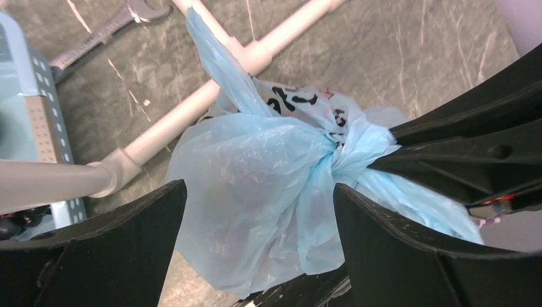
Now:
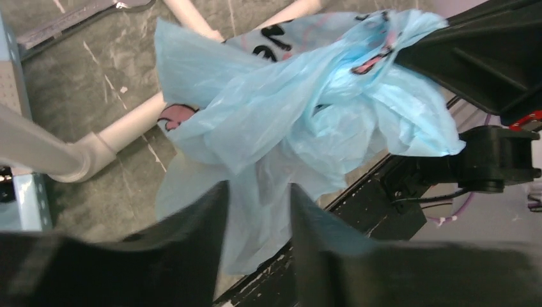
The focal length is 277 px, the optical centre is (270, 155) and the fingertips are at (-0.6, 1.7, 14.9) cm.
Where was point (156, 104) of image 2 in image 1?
[176, 117]
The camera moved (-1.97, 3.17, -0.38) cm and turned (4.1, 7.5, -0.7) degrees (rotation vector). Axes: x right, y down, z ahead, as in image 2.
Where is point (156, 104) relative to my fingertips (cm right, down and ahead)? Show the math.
In image 1: (176, 117)
Lens distortion: small
Corrected for the turn = (176, 117) rotated by (-4.1, -7.5, 0.7) degrees = (135, 134)
Shift in y = 134 - 104 = 30 px
Pixels from centre = 134 - 155 = -21 px
Depth = (focal length × move down - pixels from centre × move ahead) / shift = (277 × 3.17 - (-21) × (-0.38)) / 30 = (878.09 - 7.98) / 30 = 870.11 / 30 = 29.0 cm
Right of the camera = (x - centre x) × depth / focal length = (156 - 270) × 29.0 / 277 = -11.9 cm
Down from the camera = (y - centre y) × depth / focal length = (104 - 155) × 29.0 / 277 = -5.3 cm
Offset = (right, down, depth) - fingertips = (-11.9, -5.3, 29.0) - (-0.6, 1.7, 14.9) = (-11.3, -7.0, 14.1) cm
Between the fingers? no
